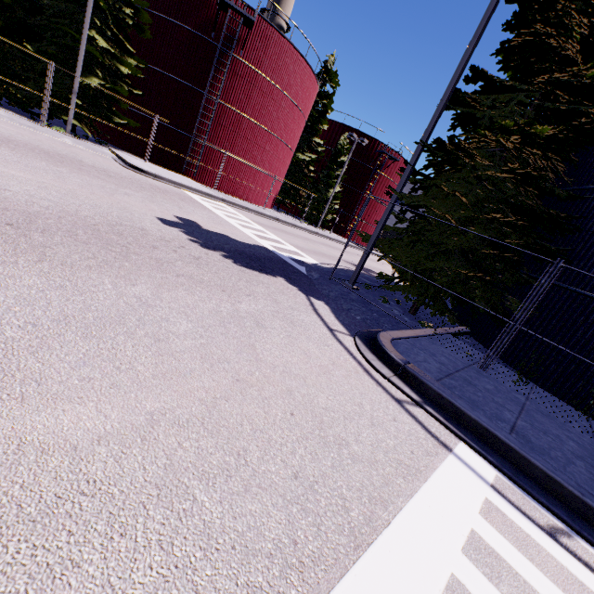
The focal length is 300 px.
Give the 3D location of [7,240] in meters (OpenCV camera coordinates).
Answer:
(-4.08, -0.79, 4.19)

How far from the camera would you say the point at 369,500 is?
2.71 metres

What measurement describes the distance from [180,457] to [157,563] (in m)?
0.70

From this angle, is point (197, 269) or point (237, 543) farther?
point (197, 269)

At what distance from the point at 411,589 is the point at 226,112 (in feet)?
87.6

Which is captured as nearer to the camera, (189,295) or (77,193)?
(189,295)

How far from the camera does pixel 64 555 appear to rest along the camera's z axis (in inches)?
61.9

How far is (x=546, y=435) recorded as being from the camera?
5188 mm

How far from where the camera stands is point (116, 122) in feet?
66.0

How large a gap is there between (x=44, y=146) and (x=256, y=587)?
51.8 ft

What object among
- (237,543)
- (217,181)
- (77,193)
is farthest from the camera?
(217,181)

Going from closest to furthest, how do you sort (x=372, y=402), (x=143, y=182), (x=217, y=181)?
(x=372, y=402) < (x=143, y=182) < (x=217, y=181)

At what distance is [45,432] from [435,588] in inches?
121

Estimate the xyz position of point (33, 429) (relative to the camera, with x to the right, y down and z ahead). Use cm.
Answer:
(-184, 92, 208)

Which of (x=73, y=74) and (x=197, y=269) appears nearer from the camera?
(x=197, y=269)

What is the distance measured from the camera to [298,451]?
2891 mm

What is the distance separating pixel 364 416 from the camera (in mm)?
3904

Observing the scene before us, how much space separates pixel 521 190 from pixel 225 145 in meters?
21.1

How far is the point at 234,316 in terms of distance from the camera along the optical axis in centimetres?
497

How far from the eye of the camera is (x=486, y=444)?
14.6 feet

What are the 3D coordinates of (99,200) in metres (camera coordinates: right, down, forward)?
(-5.26, -2.56, 7.93)

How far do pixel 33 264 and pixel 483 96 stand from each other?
1212 centimetres

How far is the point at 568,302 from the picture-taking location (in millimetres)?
8859
